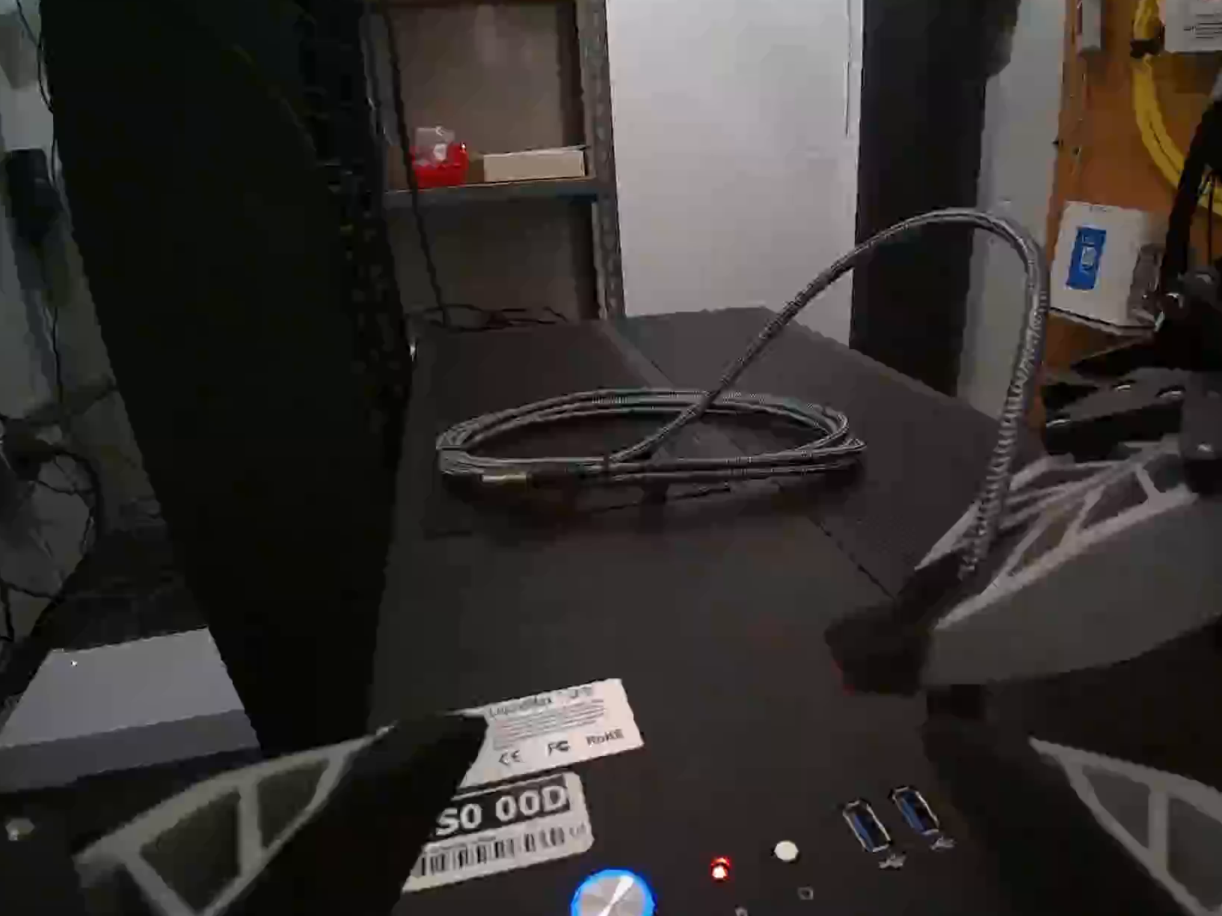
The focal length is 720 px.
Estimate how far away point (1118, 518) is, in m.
0.12
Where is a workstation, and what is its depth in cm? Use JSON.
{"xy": [588, 775], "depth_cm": 18.4}
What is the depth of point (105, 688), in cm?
68.6
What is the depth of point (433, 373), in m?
0.53
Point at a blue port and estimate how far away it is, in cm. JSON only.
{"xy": [914, 805], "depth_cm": 17.3}
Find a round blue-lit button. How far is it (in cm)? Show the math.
Pixel: (615, 903)
Opposite edges: (570, 905), (654, 905)
Apparent span = 654 - 570 = 84 px
Physical span ~ 1.8 cm
Distance from the camera = focal length * physical span / apparent span = 720 * 1.8 / 84 = 15.4 cm
